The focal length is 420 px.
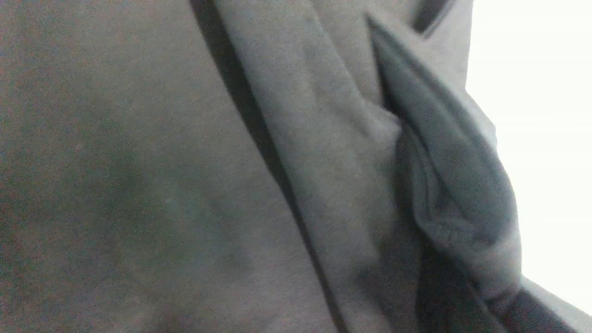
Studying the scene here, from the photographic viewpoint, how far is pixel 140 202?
0.109m

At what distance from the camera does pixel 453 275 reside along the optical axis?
0.098 meters

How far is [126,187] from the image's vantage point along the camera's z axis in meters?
0.108

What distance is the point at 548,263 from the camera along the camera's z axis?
0.195m

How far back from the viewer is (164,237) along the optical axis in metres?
0.110

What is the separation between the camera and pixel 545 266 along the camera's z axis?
0.637 ft
